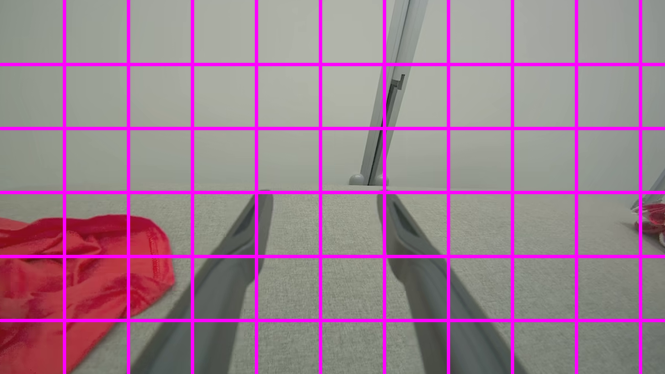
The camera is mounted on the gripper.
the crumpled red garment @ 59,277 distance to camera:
19.6cm.
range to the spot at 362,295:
23.5cm.
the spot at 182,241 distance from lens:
26.8cm.
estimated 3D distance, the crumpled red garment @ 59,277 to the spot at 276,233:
17.5cm.
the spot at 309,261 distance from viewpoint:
26.3cm.
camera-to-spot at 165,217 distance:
30.2cm.
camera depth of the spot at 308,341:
19.6cm.
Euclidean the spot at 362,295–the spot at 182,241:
18.1cm.
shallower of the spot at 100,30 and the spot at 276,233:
The spot at 276,233.
